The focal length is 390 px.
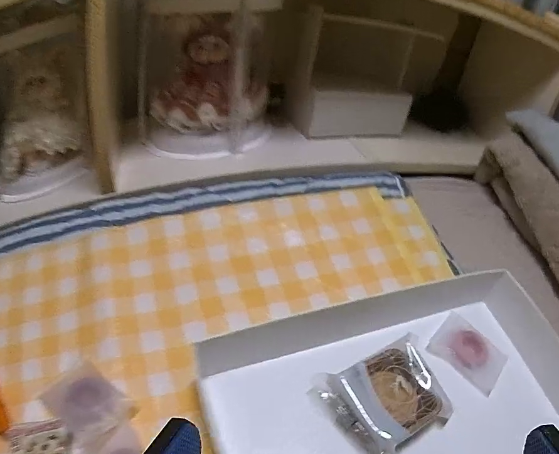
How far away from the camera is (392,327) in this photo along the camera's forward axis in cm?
32.1

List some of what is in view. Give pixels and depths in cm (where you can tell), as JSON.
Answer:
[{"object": "wrapped brown cake", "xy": [393, 395], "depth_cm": 24.9}, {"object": "low wooden shelf", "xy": [235, 64], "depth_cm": 41.3}, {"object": "wrapped pink ring sweet", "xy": [464, 348]}, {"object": "yellow checked cloth", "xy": [140, 290], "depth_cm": 31.4}, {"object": "shallow white box", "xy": [354, 314], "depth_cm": 30.3}]

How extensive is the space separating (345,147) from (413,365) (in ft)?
1.10

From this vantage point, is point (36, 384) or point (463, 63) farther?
point (463, 63)

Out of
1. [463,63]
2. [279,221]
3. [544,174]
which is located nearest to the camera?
[279,221]

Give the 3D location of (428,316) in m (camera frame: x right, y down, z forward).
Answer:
(0.134, 0.079, 0.332)

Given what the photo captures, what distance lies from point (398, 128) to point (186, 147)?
307 mm

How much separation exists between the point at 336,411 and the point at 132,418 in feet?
0.49

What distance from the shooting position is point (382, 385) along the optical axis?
0.26m

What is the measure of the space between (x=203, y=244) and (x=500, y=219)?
0.42m

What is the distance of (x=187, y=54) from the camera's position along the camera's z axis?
0.45m

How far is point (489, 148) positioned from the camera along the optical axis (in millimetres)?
542

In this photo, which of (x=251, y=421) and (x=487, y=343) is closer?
(x=251, y=421)

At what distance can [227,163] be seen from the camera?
0.47 metres

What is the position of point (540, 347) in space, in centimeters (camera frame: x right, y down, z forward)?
(24.4, 10.6, 29.7)

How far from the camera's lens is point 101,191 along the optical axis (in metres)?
0.40

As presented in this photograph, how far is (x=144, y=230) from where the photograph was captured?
1.181ft

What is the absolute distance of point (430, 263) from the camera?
1.239ft
